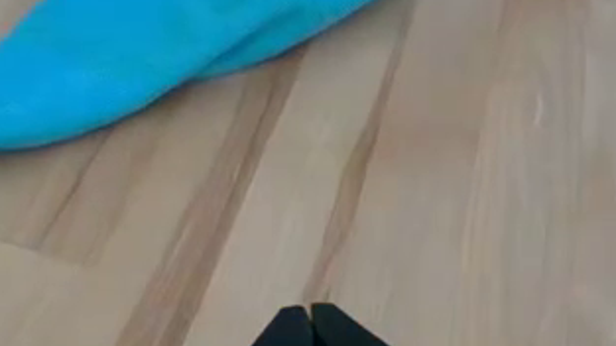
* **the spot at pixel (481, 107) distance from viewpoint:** 32.8 cm.
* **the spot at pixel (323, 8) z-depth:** 33.1 cm.
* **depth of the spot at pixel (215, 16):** 32.0 cm.
